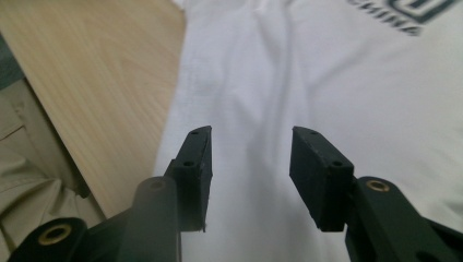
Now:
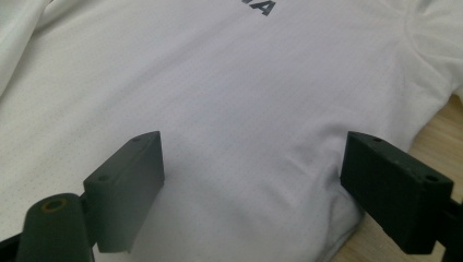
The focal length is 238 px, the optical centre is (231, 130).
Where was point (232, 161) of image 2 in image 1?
[361, 147]
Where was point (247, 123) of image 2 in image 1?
[369, 125]
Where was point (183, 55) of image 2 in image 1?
[320, 72]
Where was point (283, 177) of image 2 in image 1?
[397, 163]
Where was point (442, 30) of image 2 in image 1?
out of view
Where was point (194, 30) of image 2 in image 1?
[327, 55]
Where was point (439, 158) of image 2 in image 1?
out of view
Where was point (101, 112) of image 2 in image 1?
[269, 103]
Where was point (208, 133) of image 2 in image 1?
[342, 127]
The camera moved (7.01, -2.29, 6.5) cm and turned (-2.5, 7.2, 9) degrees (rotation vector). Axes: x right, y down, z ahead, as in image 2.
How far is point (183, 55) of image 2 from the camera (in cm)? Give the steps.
Same point in image 1: (320, 72)
Lens distortion: small
Corrected for the turn = (320, 72) rotated by (2.5, -7.2, -9) degrees = (278, 53)
Disparity in x = 278 - 183 = 95 px
Pixels from centre = 278 - 231 = 47 px
Depth = (focal length · move right - pixels from centre · move ahead) / disparity = (238 · 7.01 - 47 · 6.5) / 95 = (1668.38 - 305.5) / 95 = 1362.88 / 95 = 14.3 cm
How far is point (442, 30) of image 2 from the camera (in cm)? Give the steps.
Same point in image 1: out of view, so can't triangulate
Depth ≈ 13.5 cm
